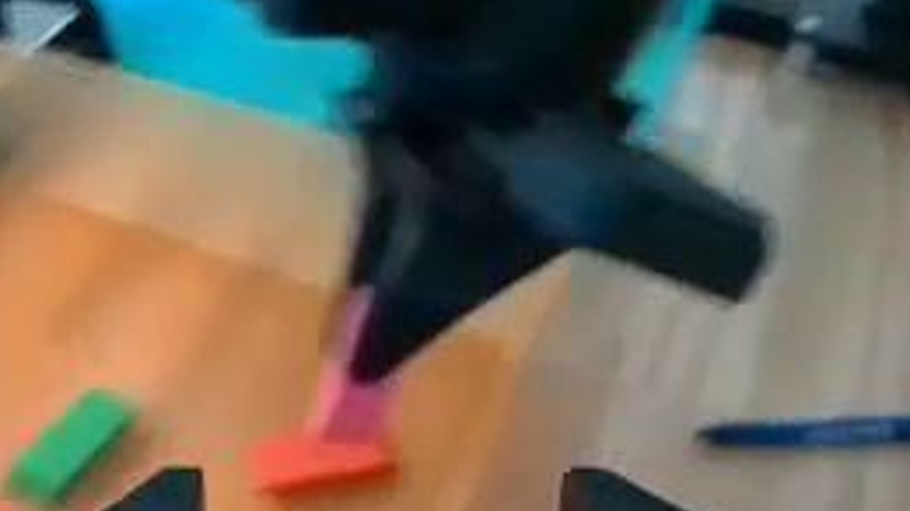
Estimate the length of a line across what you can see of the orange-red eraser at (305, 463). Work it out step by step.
Physical size: about 4.7 cm
Endpoints: (250, 463), (393, 463)
Size in pixels = 393 - 250 = 143 px
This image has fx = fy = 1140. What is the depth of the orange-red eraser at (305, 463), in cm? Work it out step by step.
Distance = focal length * physical size / size in pixels = 1140 * 4.7 / 143 = 37.5 cm
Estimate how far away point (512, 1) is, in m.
0.261
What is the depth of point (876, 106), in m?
0.533
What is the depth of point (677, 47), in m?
0.556
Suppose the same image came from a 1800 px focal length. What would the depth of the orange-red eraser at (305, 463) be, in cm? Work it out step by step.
Distance = focal length * physical size / size in pixels = 1800 * 4.7 / 143 = 59.2 cm
